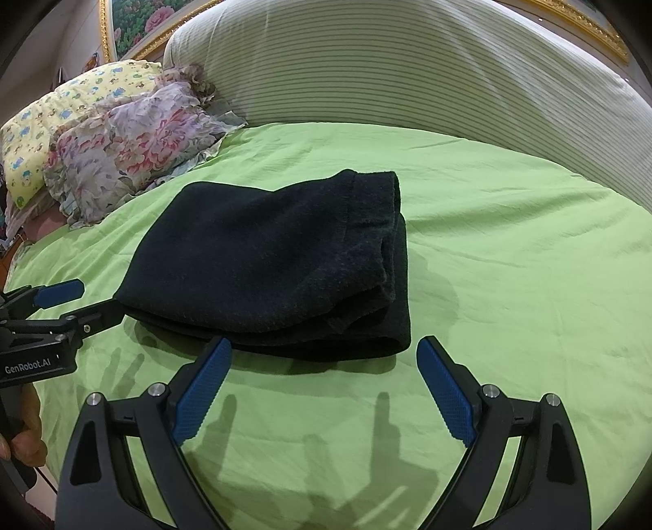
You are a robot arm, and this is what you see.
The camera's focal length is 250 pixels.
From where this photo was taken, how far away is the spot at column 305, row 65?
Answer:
13.5in
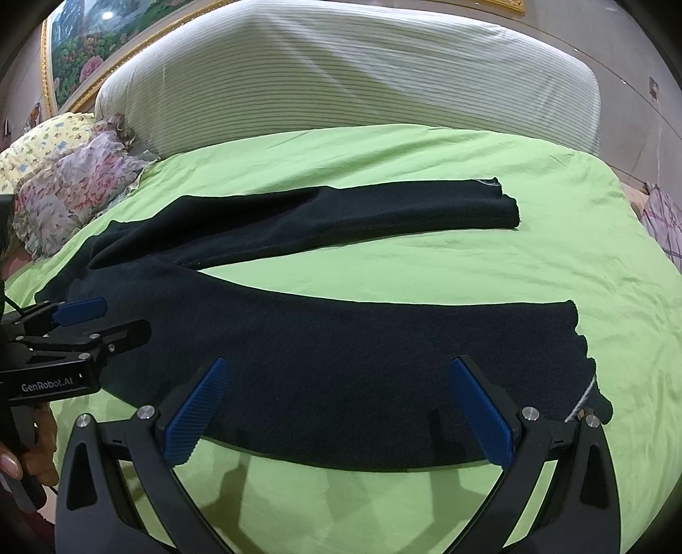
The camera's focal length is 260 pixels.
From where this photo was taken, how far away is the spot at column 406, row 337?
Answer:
6.6in
